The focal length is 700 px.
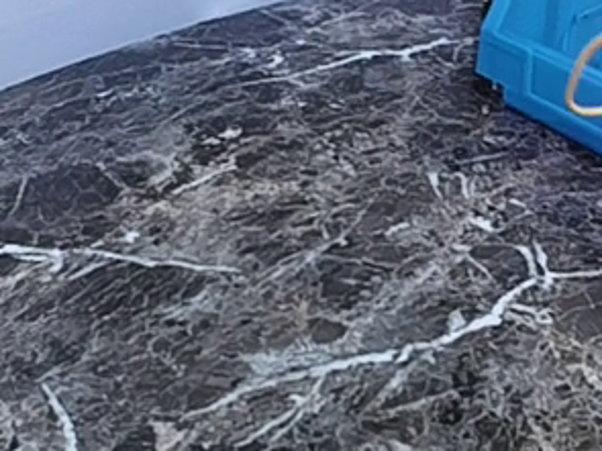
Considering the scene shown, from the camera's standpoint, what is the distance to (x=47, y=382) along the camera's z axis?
0.918ft

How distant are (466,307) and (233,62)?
281mm

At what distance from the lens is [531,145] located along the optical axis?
1.395ft

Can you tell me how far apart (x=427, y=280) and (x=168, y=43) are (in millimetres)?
317

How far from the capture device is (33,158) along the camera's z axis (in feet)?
1.356

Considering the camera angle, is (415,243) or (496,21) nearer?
(415,243)

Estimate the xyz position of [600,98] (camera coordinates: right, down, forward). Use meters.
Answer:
(0.175, -0.076, 0.381)

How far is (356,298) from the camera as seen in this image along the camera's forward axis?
1.050 ft

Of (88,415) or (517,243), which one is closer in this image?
(88,415)

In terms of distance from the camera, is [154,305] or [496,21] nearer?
[154,305]

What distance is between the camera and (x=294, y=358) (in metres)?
0.292

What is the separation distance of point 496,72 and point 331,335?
0.230 meters

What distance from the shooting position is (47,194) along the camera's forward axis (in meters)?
0.383

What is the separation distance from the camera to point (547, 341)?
11.79 inches

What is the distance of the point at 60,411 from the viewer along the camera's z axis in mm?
268

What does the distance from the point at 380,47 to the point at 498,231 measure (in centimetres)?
22.8

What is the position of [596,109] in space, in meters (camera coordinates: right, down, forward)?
(0.174, -0.070, 0.385)

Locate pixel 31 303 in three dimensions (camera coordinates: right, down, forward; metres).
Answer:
(-0.128, 0.036, 0.316)

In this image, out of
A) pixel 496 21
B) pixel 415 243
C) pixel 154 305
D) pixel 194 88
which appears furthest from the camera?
pixel 194 88

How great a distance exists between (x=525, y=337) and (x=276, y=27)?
358 millimetres

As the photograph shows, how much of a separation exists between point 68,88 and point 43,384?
27.2cm

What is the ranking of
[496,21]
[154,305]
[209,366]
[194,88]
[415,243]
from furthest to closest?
[194,88]
[496,21]
[415,243]
[154,305]
[209,366]

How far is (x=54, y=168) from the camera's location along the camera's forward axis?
404 millimetres
